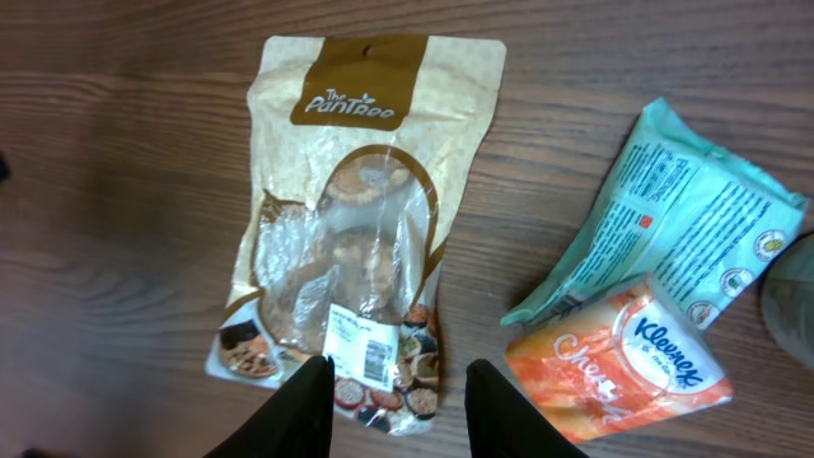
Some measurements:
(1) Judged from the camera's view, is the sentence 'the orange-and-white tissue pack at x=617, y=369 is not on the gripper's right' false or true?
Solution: false
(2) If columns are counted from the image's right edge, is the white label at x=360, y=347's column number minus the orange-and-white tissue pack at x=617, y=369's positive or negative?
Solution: positive
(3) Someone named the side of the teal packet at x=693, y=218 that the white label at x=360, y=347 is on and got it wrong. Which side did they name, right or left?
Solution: right
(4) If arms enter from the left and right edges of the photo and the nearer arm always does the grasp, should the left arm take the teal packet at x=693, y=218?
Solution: no
